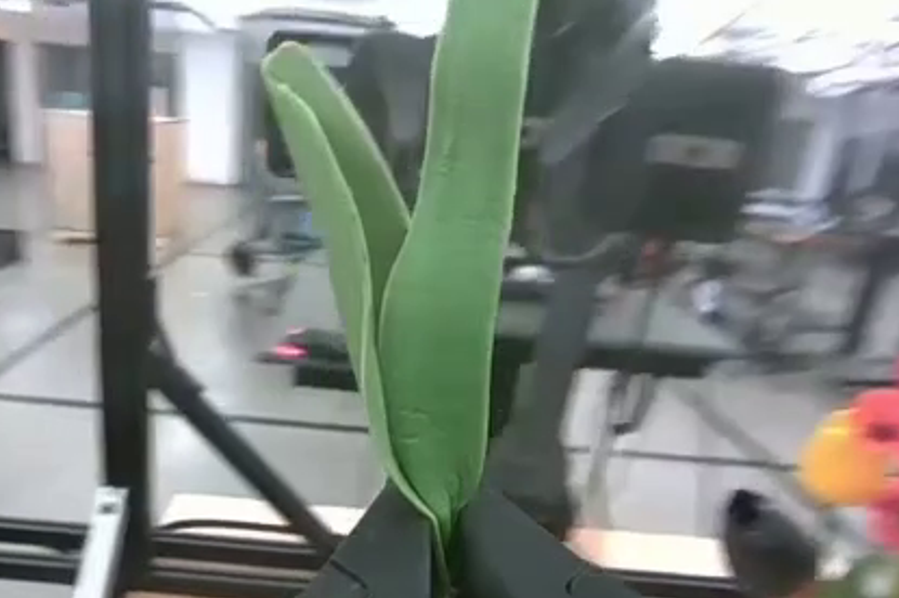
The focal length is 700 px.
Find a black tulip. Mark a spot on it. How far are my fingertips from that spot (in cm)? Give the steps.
Where the fingertips would meet: pixel (433, 499), depth ≈ 10.9 cm
Black tulip: pixel (770, 549), depth ≈ 27.1 cm
Ahead = object depth - fingertip depth = 27.1 - 10.9 = 16.2 cm
Right of the fingertips ≈ 14.7 cm
Down from the fingertips ≈ 4.7 cm
Distance = √(ahead² + right² + down²) = √(16.2² + 14.7² + 4.7²) = 22.4 cm
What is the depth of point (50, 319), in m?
4.028
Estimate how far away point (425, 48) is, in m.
0.248
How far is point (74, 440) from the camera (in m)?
2.687
